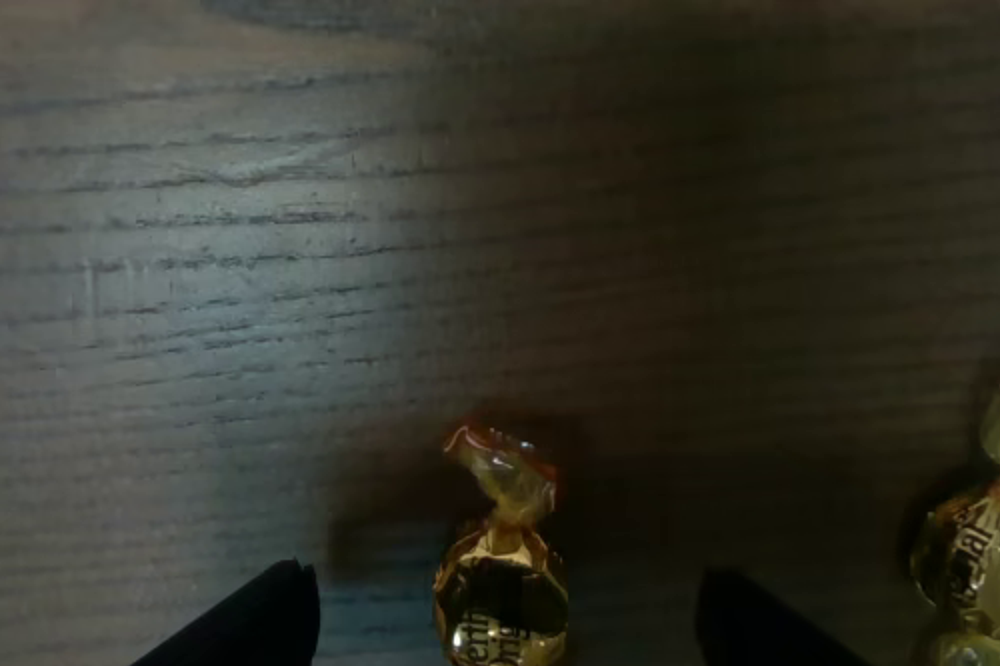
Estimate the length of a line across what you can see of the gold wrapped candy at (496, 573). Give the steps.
True size ≈ 1.8 cm
Endpoints: (436, 574), (558, 572)
Size in the image = √((558 - 436)² + (574 - 572)²) = 122 px
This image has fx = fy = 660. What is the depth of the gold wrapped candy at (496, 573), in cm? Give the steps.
Depth = focal length × true size / size in the image = 660 × 1.8 / 122 = 9.7 cm
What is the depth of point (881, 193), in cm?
9.8
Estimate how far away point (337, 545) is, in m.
0.105
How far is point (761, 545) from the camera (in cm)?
10.8
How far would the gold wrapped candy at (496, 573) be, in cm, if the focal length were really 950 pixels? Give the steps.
Depth = focal length × true size / size in the image = 950 × 1.8 / 122 = 14.0 cm
